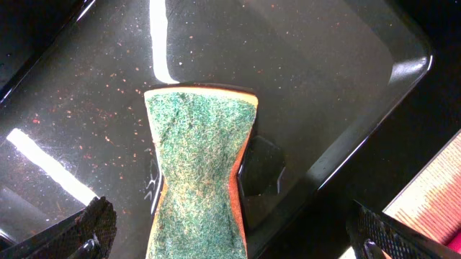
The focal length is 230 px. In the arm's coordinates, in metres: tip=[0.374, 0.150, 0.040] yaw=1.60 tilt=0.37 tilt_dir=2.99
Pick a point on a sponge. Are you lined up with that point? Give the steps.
Sponge: pixel (188, 225)
Spot straight below the gripper: (225, 188)
Error right in the image ~ -0.020 m
Error up in the image ~ -0.017 m
Image right, in the arm's axes = (cos(yaw), sin(yaw)) = (cos(1.60), sin(1.60)) = (-0.029, 1.000)
Image up, in the arm's axes = (-sin(yaw), cos(yaw)) = (-1.000, -0.029)
Move = error right * image right + error up * image up = -0.020 * (-0.029, 1.000) + (-0.017) * (-1.000, -0.029) = (0.018, -0.020) m
Target = tip + move = (0.374, 0.150) + (0.018, -0.020) = (0.392, 0.130) m
Length of the move = sqrt(0.018**2 + (-0.020)**2) = 0.027 m
Lined up (within 0.02 m)? 0.027 >= 0.02, so no
